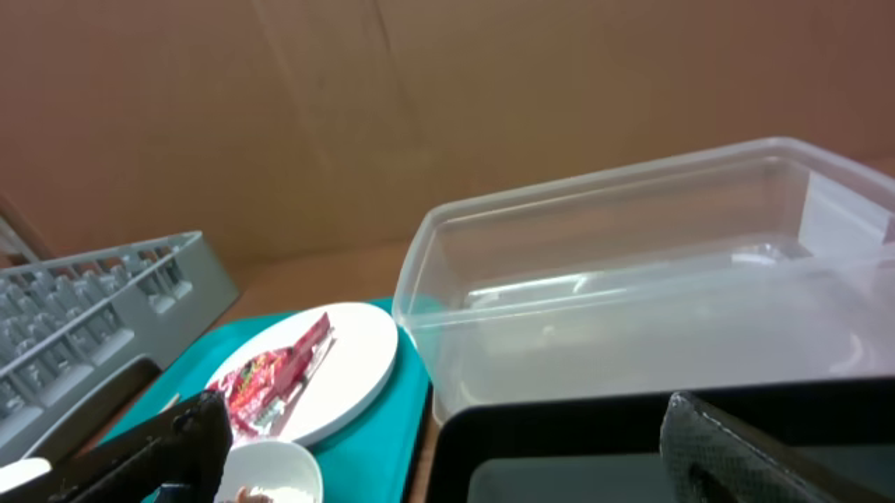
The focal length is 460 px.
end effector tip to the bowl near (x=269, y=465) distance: 0.258 m.
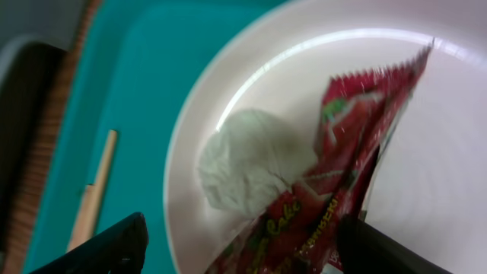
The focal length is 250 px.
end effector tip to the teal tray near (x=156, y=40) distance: 0.131 m.
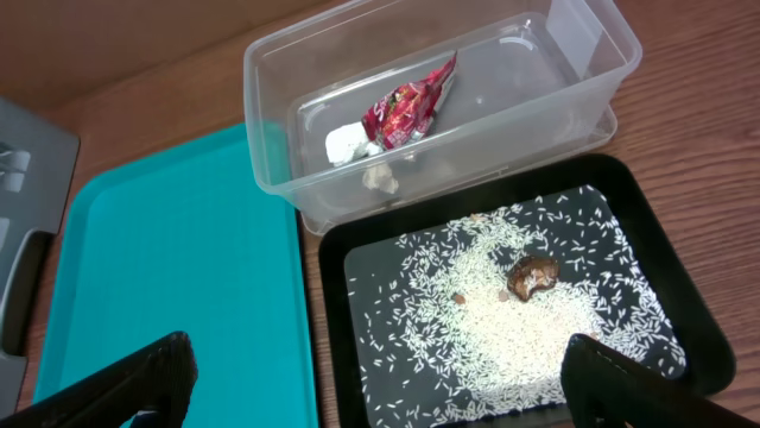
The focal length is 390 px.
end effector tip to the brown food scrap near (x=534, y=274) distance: 0.256 m.
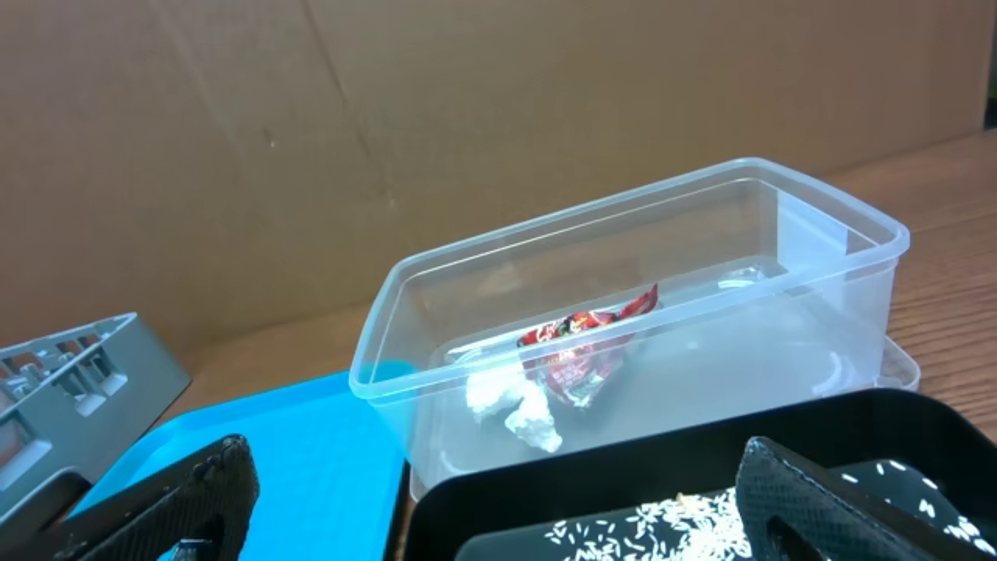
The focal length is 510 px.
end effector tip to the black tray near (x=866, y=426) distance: 0.255 m.
